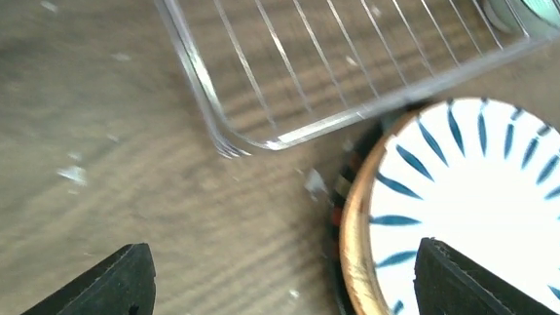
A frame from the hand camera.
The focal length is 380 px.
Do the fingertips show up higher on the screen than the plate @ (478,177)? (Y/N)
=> N.
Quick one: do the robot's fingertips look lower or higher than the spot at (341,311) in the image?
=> In the image, the robot's fingertips appear higher than the spot at (341,311).
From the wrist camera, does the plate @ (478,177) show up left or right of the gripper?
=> Should be right.
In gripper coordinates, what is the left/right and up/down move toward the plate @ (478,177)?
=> Go 0.146 metres to the right and 0.082 metres down.
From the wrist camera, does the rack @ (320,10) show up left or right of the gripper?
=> Should be right.
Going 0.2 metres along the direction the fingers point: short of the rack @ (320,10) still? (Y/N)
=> Y
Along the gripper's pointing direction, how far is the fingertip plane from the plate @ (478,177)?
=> 0.169 metres.
